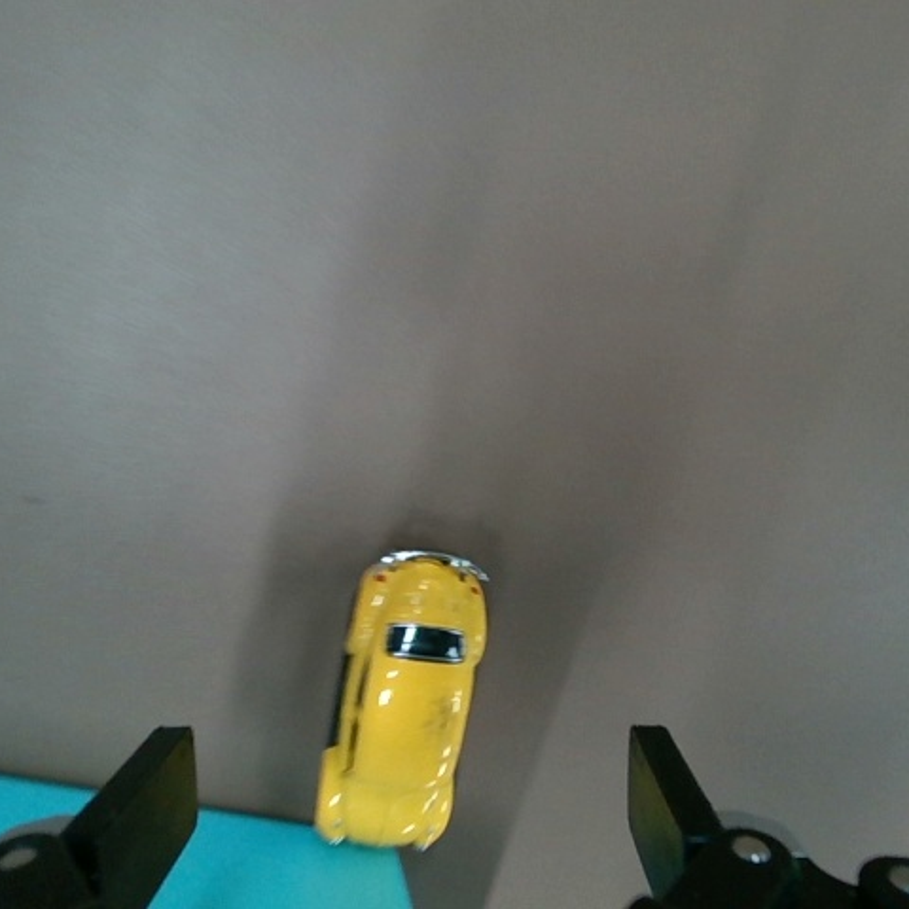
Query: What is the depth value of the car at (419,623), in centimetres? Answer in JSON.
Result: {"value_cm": 22.4}
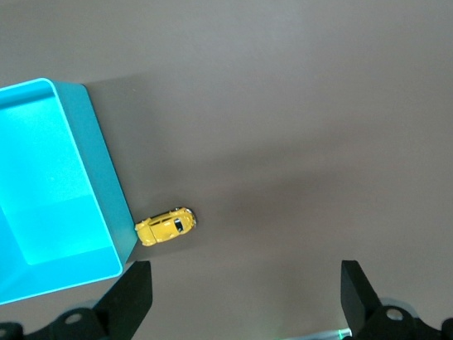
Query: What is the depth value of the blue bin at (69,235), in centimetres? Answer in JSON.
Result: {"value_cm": 60.1}
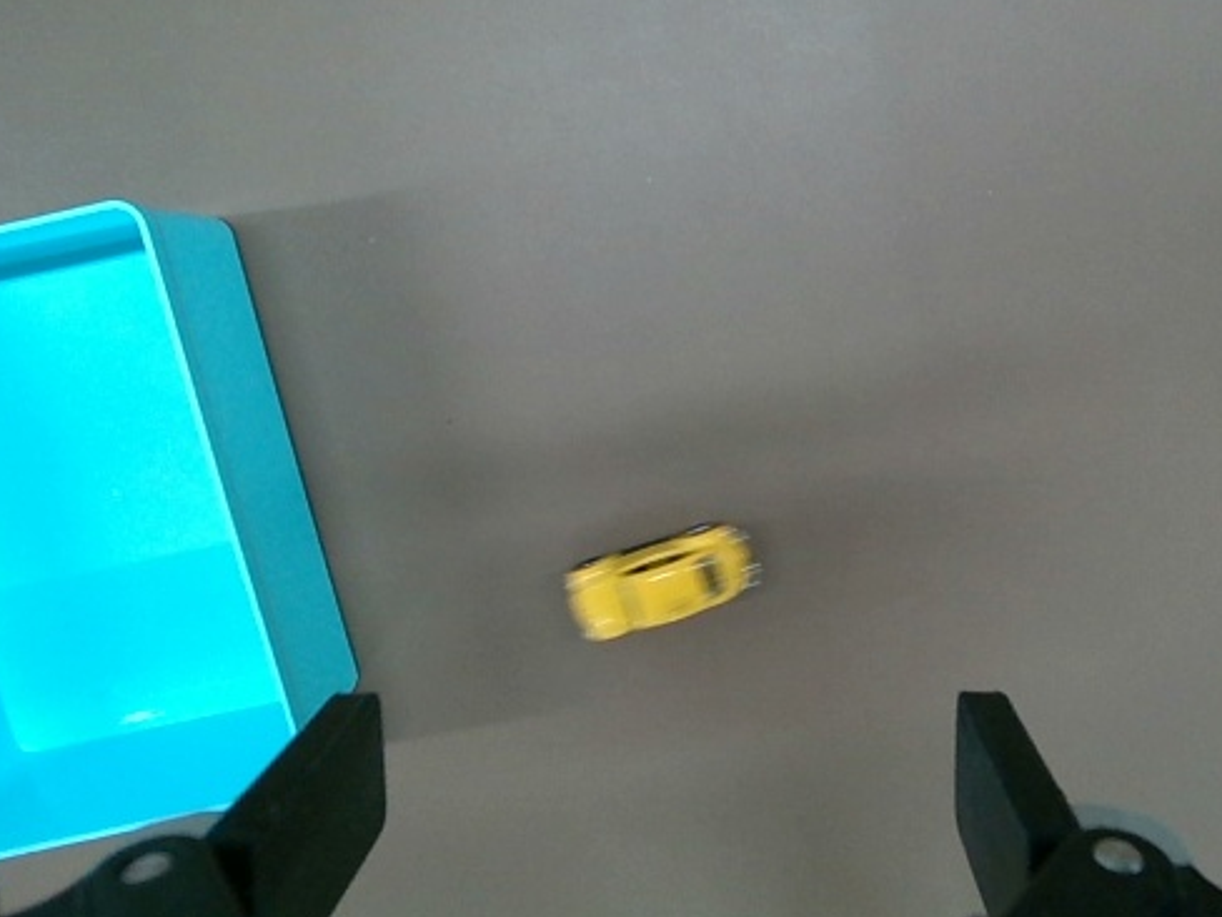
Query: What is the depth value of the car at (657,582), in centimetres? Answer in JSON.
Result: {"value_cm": 56.3}
